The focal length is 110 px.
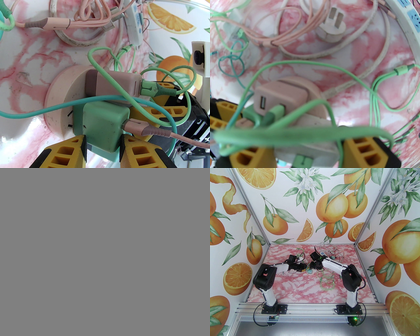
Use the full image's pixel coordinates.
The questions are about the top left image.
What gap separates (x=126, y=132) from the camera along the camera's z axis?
8.9cm

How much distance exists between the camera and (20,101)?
7.7 centimetres

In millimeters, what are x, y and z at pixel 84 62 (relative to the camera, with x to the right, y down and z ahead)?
(-23, -29, 143)

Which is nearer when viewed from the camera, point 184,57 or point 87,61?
point 87,61

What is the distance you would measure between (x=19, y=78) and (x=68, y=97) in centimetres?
4.8

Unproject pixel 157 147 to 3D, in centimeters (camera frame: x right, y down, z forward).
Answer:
(3.9, 4.5, 6.1)

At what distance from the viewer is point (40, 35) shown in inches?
3.27

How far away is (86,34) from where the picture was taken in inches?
5.34

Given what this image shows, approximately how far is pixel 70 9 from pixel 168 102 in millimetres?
186

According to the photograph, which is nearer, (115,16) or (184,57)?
(115,16)

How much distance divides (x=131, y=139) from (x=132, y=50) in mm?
273

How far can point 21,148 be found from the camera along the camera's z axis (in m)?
0.07

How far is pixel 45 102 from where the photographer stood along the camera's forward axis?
100mm

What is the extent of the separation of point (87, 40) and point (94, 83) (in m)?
0.07

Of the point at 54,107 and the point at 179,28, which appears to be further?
the point at 179,28

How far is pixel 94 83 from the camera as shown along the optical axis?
4.06 inches

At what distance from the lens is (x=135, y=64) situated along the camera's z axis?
0.35 m
